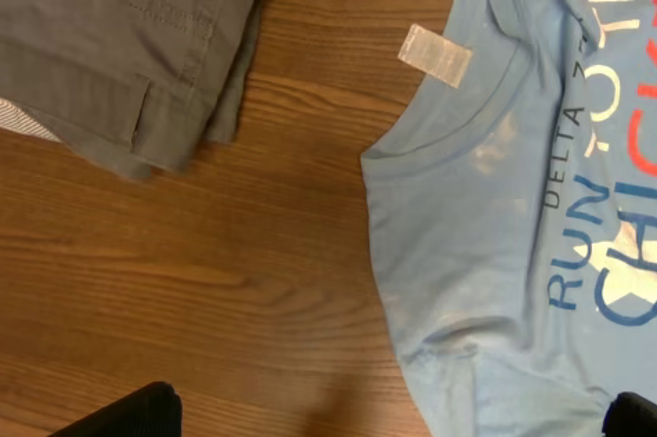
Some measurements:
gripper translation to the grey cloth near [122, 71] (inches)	6.6 to the left, 2.0 up, 8.7 forward
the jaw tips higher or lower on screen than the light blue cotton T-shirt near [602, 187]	lower
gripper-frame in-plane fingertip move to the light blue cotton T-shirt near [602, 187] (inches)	6.1 to the right, 1.4 down
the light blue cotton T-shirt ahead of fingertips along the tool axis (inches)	10.0
